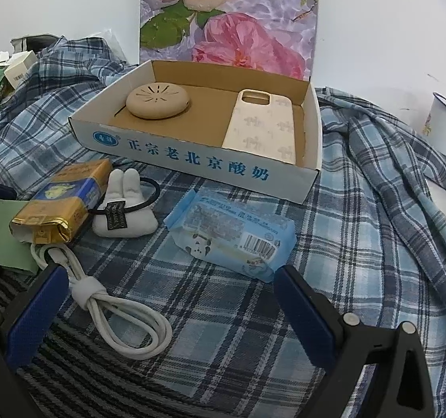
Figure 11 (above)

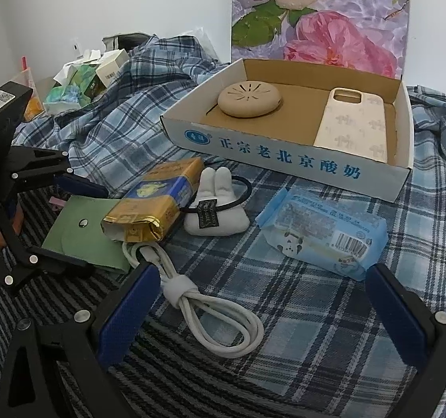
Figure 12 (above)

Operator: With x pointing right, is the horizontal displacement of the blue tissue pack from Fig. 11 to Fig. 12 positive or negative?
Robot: positive
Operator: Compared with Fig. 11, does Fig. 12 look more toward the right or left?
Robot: left
